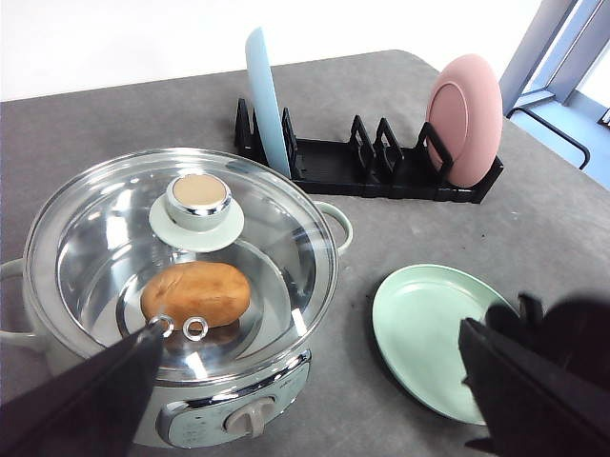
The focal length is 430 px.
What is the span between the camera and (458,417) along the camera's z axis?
17.57 inches

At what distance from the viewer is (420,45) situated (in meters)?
1.210

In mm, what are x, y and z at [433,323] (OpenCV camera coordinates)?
(142, 118, 534)

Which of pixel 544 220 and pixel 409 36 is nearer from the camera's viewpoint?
pixel 544 220

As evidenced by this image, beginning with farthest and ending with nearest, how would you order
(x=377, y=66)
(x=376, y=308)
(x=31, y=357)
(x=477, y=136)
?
1. (x=377, y=66)
2. (x=477, y=136)
3. (x=376, y=308)
4. (x=31, y=357)

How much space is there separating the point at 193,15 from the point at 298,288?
0.569m

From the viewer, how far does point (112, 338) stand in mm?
396

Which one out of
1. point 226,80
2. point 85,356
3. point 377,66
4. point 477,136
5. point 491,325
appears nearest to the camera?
point 85,356

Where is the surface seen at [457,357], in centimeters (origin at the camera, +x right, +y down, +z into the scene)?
(16.4, 15.2, 50.7)

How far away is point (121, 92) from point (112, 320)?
1.520 feet

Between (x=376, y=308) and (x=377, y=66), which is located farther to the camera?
(x=377, y=66)

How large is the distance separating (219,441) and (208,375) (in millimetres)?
81

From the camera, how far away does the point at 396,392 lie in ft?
1.517

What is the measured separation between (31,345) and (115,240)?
127mm

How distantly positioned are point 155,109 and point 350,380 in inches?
20.78

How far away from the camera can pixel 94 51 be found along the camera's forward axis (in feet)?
2.227

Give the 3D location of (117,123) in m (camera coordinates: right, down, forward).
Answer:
(-0.304, -0.160, 0.664)

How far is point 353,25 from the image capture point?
996 mm

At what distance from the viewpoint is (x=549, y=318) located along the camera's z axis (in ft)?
0.998

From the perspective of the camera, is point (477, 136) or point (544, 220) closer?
point (477, 136)

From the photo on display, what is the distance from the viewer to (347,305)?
1.732 feet

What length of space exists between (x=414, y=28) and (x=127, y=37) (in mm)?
745

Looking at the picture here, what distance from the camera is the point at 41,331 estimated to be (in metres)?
0.297
